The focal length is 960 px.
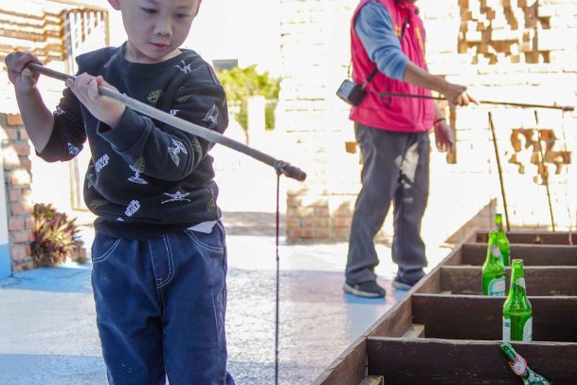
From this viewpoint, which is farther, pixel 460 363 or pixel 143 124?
pixel 460 363

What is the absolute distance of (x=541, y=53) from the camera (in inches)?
372

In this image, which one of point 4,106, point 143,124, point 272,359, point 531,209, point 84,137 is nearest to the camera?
point 143,124

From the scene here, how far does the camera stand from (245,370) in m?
4.84

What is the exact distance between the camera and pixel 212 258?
2.86 m

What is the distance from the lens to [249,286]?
7353 mm

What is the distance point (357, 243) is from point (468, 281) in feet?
5.61

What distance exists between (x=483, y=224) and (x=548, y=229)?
0.65 meters

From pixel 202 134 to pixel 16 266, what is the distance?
6.14 meters

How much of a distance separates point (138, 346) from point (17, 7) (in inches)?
310

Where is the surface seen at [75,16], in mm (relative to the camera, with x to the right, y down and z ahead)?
(-2866, -2365, 13550)

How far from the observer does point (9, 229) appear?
25.9 ft

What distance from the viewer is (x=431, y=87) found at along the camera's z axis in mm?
6165

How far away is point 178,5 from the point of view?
2770 millimetres

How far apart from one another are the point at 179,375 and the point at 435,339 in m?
1.06

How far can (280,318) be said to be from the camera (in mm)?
6262

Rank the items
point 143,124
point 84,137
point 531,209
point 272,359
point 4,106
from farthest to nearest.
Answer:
1. point 531,209
2. point 4,106
3. point 272,359
4. point 84,137
5. point 143,124

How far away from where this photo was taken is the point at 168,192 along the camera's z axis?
110 inches

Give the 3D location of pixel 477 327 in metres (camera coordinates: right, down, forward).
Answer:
(0.83, 0.59, 4.15)

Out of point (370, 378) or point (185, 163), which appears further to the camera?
point (370, 378)

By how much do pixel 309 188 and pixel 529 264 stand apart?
14.2 ft

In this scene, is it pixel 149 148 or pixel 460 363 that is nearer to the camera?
pixel 149 148

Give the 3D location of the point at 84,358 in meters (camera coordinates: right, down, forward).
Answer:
(-1.07, 0.88, 5.12)
